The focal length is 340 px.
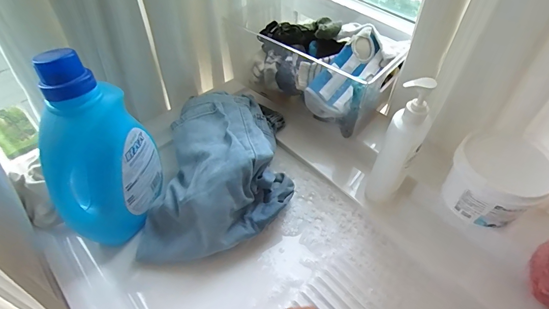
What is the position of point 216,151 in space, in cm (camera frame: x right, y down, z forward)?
(-9.5, -0.4, 55.8)

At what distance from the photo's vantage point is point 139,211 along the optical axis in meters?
0.553

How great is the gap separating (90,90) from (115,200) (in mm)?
173

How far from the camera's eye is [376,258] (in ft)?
1.803

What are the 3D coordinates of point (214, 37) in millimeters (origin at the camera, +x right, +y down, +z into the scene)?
(-130, -253, 741)

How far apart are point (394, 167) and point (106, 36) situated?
19.92 inches

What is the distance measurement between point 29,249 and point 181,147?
318mm

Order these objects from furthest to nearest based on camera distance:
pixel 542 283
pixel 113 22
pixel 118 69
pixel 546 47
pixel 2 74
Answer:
1. pixel 2 74
2. pixel 118 69
3. pixel 113 22
4. pixel 542 283
5. pixel 546 47

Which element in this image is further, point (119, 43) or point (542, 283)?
point (119, 43)

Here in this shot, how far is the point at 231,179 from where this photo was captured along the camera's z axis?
50.5 centimetres

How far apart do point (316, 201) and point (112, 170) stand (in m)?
0.338

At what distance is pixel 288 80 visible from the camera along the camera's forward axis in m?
0.656

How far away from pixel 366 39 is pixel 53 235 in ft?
2.229

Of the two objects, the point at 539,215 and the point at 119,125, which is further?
the point at 539,215

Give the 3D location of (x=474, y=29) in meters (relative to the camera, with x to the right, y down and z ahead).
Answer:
(0.275, -0.171, 0.472)

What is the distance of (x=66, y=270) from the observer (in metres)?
0.636

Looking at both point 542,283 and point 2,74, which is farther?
point 2,74

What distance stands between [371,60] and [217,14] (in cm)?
32.2

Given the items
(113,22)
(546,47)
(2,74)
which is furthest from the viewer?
(2,74)

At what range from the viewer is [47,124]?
1.425ft

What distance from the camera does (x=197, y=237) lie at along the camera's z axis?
51.5 centimetres

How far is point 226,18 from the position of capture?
2.337ft

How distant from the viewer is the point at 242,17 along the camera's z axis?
2.450 ft
